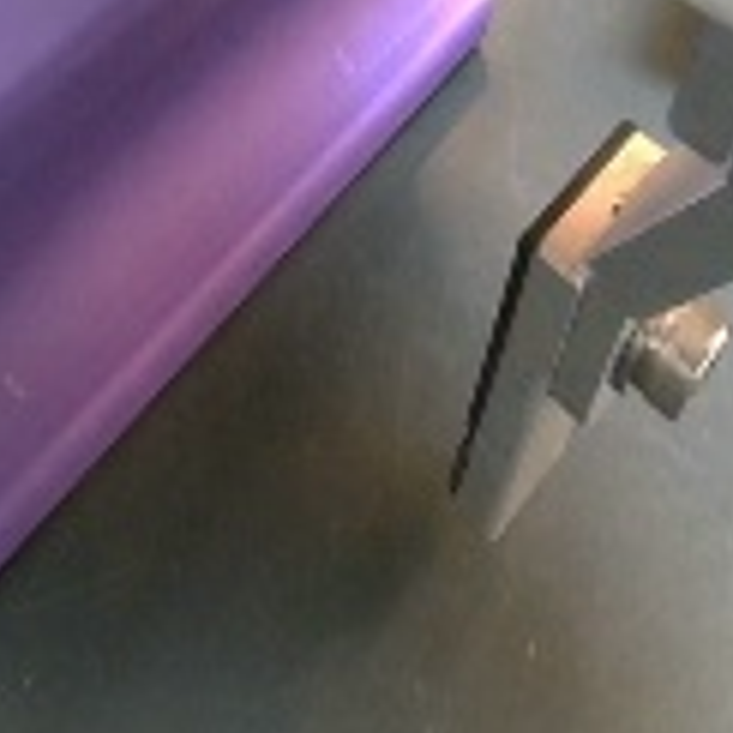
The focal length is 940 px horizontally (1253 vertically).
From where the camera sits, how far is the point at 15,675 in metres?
0.13

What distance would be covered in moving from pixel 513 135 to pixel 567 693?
8.9cm

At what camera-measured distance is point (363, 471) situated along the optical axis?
0.505 feet

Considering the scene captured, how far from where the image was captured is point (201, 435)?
0.503ft

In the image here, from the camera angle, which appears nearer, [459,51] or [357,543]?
[357,543]

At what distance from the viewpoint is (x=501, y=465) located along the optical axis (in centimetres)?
13.5

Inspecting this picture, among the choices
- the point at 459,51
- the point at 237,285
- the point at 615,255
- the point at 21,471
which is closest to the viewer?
the point at 615,255

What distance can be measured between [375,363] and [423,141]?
4.4 cm

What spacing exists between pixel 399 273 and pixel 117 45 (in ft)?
0.23

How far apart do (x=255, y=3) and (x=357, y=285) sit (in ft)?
0.14

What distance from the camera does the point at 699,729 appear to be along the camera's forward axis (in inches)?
5.50

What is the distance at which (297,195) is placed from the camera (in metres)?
0.17

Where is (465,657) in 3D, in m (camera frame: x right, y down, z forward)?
(0.014, 0.032, 0.141)

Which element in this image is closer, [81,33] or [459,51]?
[81,33]

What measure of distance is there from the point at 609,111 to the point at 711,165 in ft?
0.33

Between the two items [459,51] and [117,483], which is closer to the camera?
[117,483]

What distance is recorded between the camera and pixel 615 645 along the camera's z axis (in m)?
0.14

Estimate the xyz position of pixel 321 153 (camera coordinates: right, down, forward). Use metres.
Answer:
(-0.009, -0.029, 0.173)

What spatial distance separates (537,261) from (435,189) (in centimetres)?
7.2

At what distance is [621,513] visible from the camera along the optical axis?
156mm

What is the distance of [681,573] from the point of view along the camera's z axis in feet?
0.50

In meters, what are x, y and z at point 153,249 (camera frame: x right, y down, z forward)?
(-0.034, -0.014, 0.147)

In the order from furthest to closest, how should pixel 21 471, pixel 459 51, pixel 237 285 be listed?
pixel 459 51
pixel 237 285
pixel 21 471
